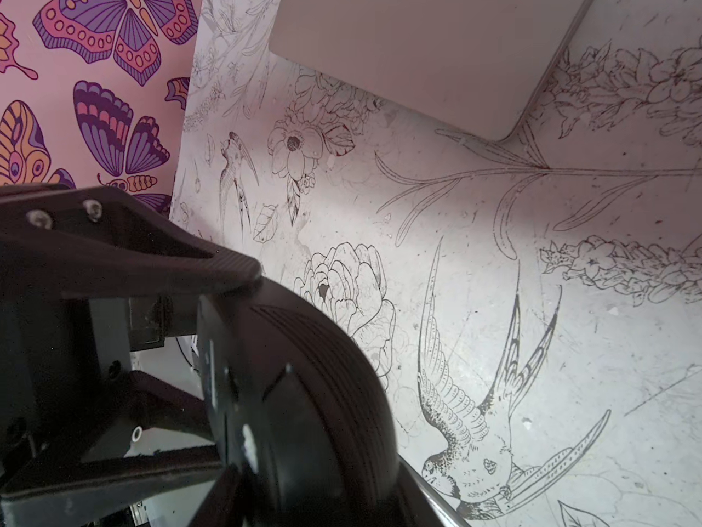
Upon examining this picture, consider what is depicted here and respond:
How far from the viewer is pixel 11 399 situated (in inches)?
4.13

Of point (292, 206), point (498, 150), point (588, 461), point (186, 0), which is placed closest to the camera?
point (588, 461)

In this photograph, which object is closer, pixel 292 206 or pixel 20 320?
pixel 20 320

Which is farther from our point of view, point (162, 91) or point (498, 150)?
point (162, 91)

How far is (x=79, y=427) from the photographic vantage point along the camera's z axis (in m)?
0.128

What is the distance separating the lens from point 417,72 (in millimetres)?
283

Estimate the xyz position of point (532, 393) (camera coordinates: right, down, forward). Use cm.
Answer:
(10.5, 7.2, 22.8)

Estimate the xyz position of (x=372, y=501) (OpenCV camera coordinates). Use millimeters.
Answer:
(4, 43, 71)

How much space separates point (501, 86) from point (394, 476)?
231 millimetres

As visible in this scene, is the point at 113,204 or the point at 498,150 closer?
the point at 113,204

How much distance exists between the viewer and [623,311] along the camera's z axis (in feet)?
0.661

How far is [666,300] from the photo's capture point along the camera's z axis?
7.50 inches

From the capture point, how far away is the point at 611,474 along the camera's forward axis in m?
0.201

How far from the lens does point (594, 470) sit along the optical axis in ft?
0.676

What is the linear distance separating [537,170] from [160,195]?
2.277 feet

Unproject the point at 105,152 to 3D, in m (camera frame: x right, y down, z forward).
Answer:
(-0.440, -0.184, 0.622)

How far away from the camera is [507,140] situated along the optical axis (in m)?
0.243

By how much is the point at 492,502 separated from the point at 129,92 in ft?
2.430

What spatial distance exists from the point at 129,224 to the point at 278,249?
0.282m

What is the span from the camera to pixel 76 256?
9.2cm

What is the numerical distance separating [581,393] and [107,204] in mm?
243

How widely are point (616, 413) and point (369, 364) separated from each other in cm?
18.3

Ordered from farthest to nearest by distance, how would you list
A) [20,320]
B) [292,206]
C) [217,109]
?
1. [217,109]
2. [292,206]
3. [20,320]
